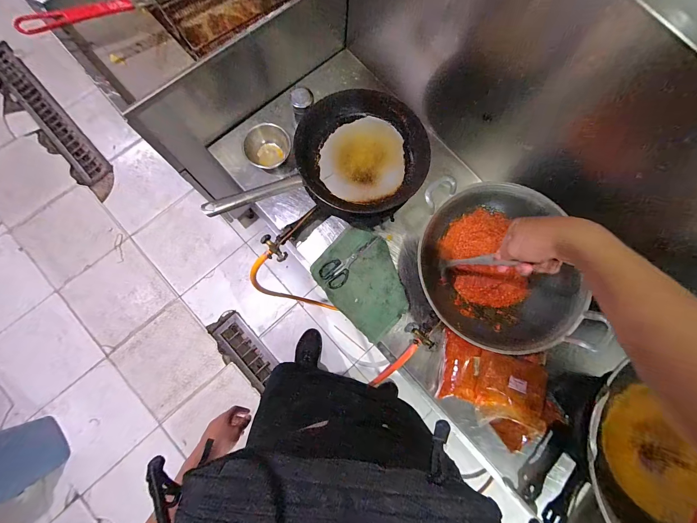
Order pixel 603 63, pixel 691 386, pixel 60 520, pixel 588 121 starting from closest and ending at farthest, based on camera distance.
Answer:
pixel 691 386, pixel 603 63, pixel 588 121, pixel 60 520

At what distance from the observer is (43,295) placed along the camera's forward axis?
4.749ft

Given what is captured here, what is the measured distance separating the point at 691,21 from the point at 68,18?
1.23 metres

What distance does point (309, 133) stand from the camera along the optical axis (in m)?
0.72

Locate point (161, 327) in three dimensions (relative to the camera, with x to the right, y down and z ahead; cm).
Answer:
(-89.8, 31.4, 141.3)

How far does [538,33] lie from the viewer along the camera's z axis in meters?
0.79

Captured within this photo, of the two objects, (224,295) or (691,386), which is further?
(224,295)

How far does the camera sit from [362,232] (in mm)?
853

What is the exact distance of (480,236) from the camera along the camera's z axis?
0.73 m

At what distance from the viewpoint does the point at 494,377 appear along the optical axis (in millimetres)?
708

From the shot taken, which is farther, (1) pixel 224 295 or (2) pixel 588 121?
(1) pixel 224 295

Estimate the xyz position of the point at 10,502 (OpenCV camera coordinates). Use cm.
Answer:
(-142.3, 101.6, 124.3)

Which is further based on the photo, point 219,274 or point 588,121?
point 219,274

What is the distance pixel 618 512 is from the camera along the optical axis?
564 mm

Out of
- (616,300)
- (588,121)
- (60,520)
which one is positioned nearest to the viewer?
(616,300)

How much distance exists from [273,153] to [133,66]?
409 mm

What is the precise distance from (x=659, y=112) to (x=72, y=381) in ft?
7.52

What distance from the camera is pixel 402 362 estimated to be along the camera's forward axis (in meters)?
0.77

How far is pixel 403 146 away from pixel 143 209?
144.5cm

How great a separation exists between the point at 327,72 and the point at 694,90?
0.89m

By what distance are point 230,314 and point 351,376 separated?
2.151ft

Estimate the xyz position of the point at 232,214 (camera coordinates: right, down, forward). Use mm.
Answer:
(-546, -219, 1392)

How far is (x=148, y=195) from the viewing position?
1551 mm
